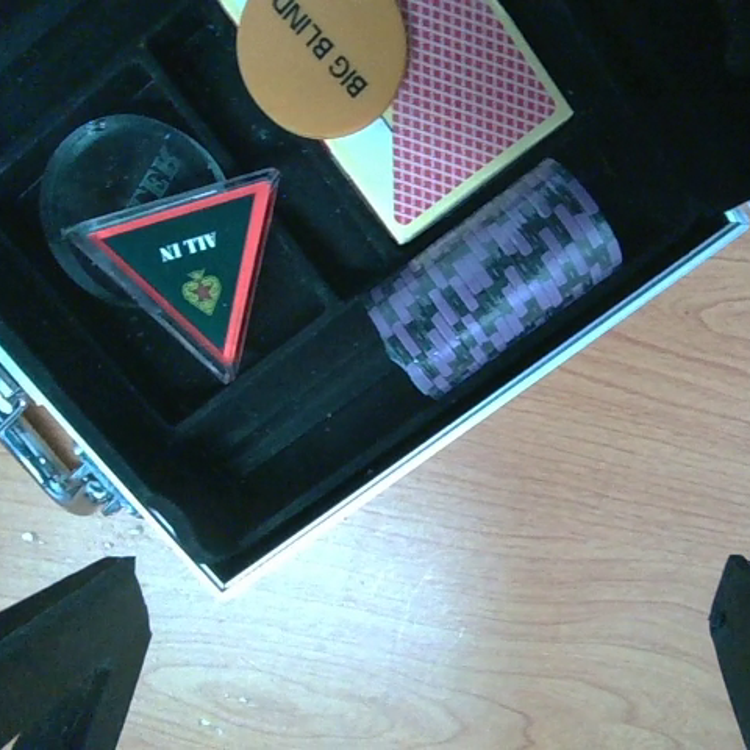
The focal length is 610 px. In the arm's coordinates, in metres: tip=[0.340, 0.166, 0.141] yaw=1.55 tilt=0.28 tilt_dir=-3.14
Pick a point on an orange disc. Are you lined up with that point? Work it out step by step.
Orange disc: at (321, 61)
Going straight down, the gripper lands at: (435, 428)
Error right in the image ≈ -0.033 m
Error up in the image ≈ 0.107 m
Image right, in the arm's axes = (cos(yaw), sin(yaw)) = (cos(1.55), sin(1.55)) = (0.021, 1.000)
Image up, in the arm's axes = (-sin(yaw), cos(yaw)) = (-1.000, 0.021)
Move = error right × image right + error up × image up = -0.033 × (0.021, 1.000) + 0.107 × (-1.000, 0.021) = (-0.108, -0.031) m
Goal = tip + move = (0.340, 0.166) + (-0.108, -0.031) = (0.232, 0.135) m
Distance to move = √((-0.108)² + (-0.031)²) = 0.112 m
Lined up (within 0.02 m)? 0.112 ≥ 0.02, so no
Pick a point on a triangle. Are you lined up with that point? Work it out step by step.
Triangle: at (189, 257)
Going straight down, the gripper lands at: (435, 428)
Error right in the image ≈ -0.079 m
Error up in the image ≈ 0.052 m
Image right, in the arm's axes = (cos(yaw), sin(yaw)) = (cos(1.55), sin(1.55)) = (0.021, 1.000)
Image up, in the arm's axes = (-sin(yaw), cos(yaw)) = (-1.000, 0.021)
Move = error right × image right + error up × image up = -0.079 × (0.021, 1.000) + 0.052 × (-1.000, 0.021) = (-0.054, -0.078) m
Goal = tip + move = (0.340, 0.166) + (-0.054, -0.078) = (0.286, 0.088) m
Distance to move = √((-0.054)² + (-0.078)²) = 0.095 m
Lined up (within 0.02 m)? 0.095 ≥ 0.02, so no
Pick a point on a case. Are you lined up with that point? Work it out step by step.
Case: at (682, 128)
Going straight down, the gripper lands at: (435, 428)
Error right in the image ≈ 0.067 m
Error up in the image ≈ 0.087 m
Image right, in the arm's axes = (cos(yaw), sin(yaw)) = (cos(1.55), sin(1.55)) = (0.021, 1.000)
Image up, in the arm's axes = (-sin(yaw), cos(yaw)) = (-1.000, 0.021)
Move = error right × image right + error up × image up = 0.067 × (0.021, 1.000) + 0.087 × (-1.000, 0.021) = (-0.086, 0.069) m
Goal = tip + move = (0.340, 0.166) + (-0.086, 0.069) = (0.254, 0.235) m
Distance to move = √((-0.086)² + 0.069²) = 0.110 m
Lined up (within 0.02 m)? 0.110 ≥ 0.02, so no
